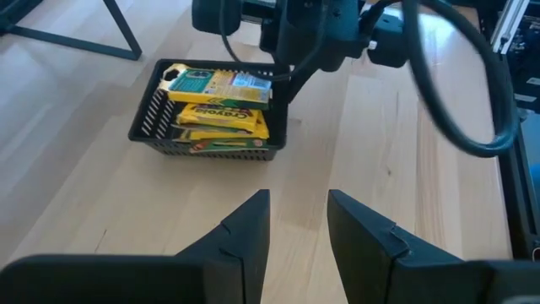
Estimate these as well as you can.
**The black basket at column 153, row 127 — left of the gripper or not?**
yes

**i need the depth for the black basket
Use millimetres. Answer in a sentence.**
Seen from the camera, the black basket lies at a depth of 287 millimeters.

